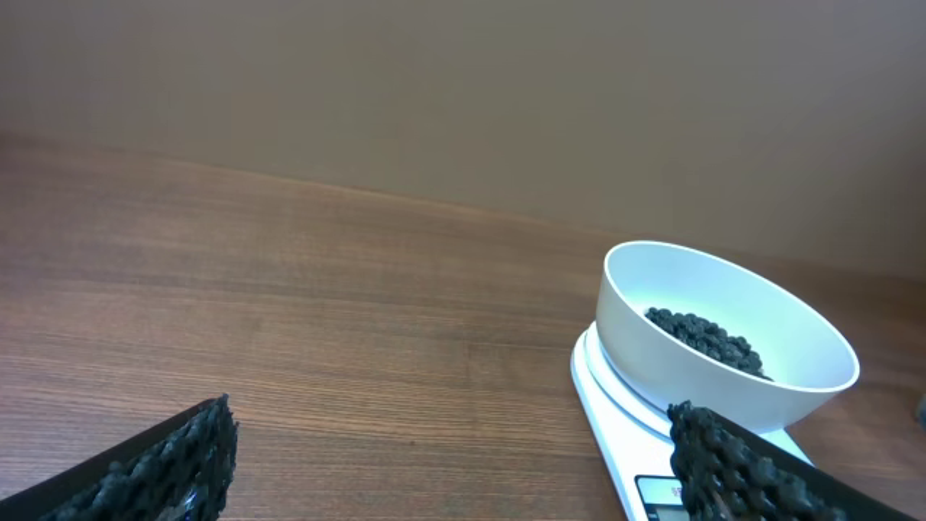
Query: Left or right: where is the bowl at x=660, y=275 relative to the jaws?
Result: Right
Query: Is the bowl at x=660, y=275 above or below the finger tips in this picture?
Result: Above
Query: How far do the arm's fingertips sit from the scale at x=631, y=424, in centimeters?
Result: 25.7 cm
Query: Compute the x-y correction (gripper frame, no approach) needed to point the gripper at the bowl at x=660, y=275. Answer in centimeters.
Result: 16.6 cm right, 11.3 cm down
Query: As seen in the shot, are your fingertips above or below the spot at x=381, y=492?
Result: Above
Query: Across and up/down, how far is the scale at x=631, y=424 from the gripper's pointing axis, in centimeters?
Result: 11.2 cm right, 16.4 cm down
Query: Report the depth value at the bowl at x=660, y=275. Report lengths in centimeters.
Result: 39.7 cm
